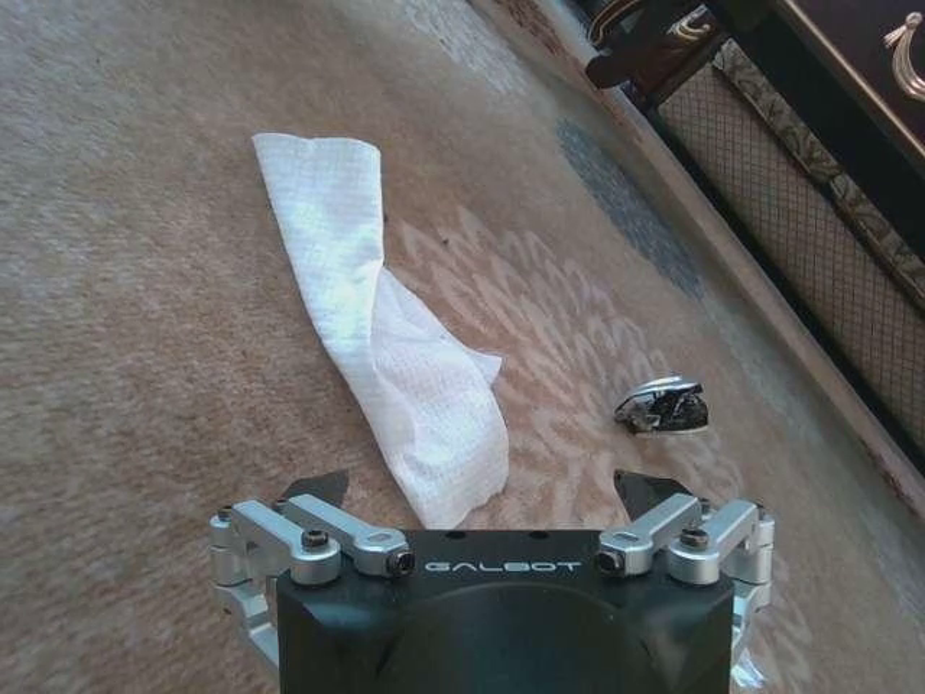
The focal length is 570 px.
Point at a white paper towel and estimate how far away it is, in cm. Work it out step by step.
Location: (419, 383)
Edges: (298, 138), (489, 496)
Span in pixels = sqrt((489 - 298)^2 + (496 - 138)^2) = 406 px
True span ≈ 21.0 cm
Distance = focal length * true span / span in pixels = 570 * 21.0 / 406 = 29.5 cm
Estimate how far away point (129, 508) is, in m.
0.17
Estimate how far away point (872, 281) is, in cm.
164.3
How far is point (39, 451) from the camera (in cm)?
15.9
